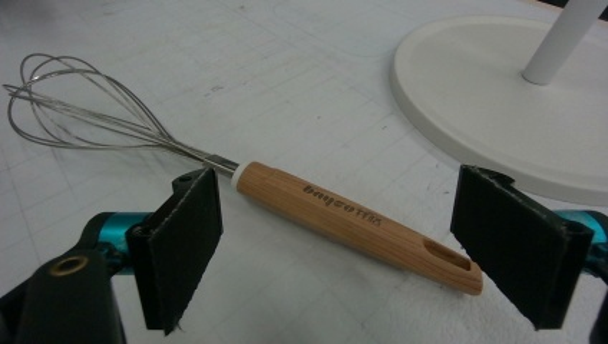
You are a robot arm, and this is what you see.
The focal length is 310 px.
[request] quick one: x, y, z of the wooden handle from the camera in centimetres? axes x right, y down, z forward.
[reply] (1.8, 2.1, 13.8)
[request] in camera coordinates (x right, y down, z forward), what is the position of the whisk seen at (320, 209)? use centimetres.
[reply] (0.8, 1.7, 14.1)
